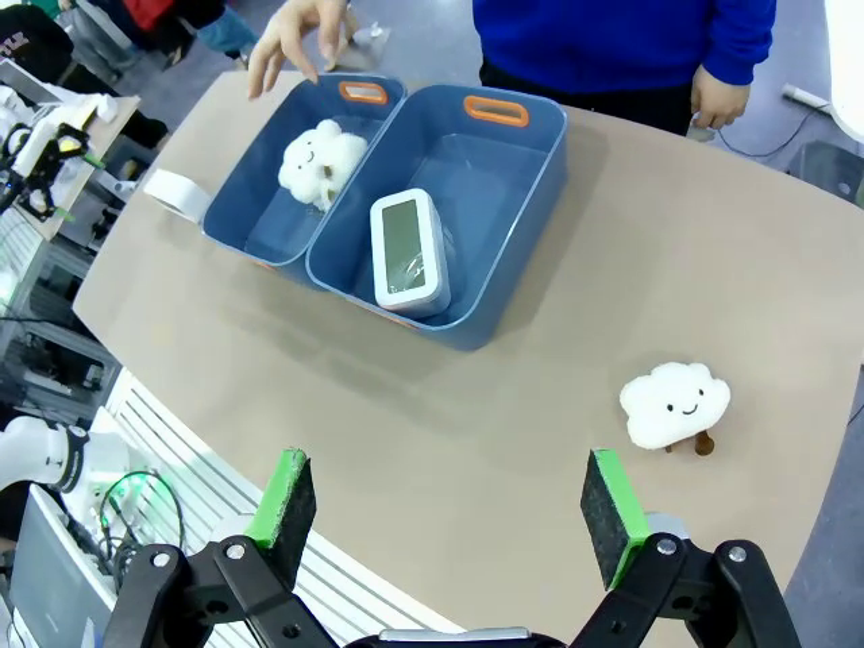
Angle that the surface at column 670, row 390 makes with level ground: 10 degrees
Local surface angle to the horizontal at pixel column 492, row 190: 0 degrees
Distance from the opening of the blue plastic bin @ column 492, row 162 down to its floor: 86 mm
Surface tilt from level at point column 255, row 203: 85 degrees
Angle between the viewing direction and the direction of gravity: 28 degrees
